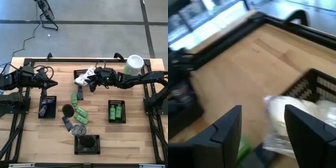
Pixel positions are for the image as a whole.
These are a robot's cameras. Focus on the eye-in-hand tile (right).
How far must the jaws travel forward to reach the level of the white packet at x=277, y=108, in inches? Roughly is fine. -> 3 in
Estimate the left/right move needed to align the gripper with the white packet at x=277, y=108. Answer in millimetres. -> right 25 mm
